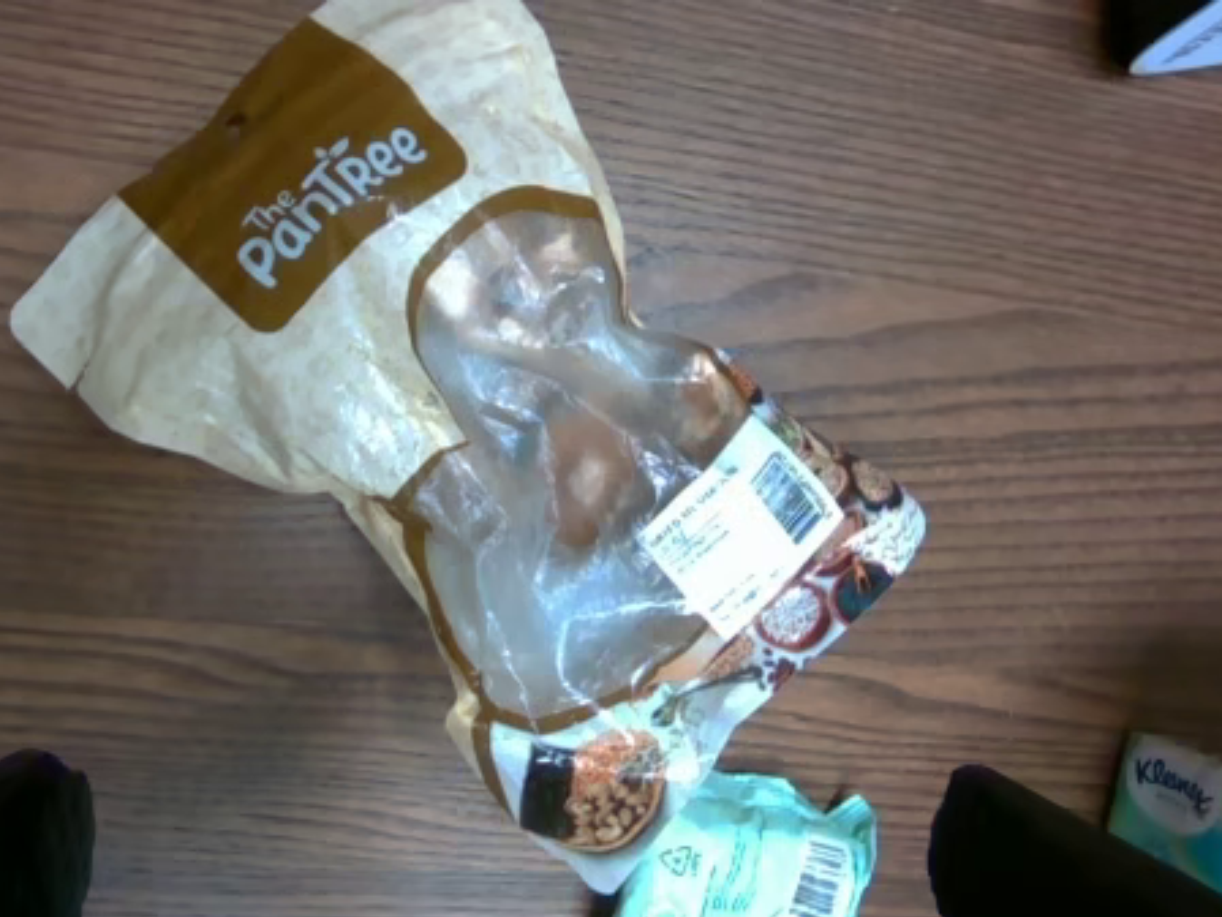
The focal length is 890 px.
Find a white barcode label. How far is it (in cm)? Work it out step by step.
Pixel: (752, 518)
Opposite edges: (681, 589), (804, 466)
Size in pixels = sqrt((804 - 681)^2 + (589 - 466)^2) = 174 px
Actual size: about 4.7 cm
Distance from the camera = focal length * actual size / size in pixels = 890 * 4.7 / 174 = 24.0 cm
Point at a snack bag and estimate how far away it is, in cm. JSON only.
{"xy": [327, 311], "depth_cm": 19.9}
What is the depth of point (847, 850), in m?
0.266
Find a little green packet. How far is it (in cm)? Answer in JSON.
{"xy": [747, 888], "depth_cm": 25.8}
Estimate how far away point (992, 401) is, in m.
0.284
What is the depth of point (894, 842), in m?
0.290
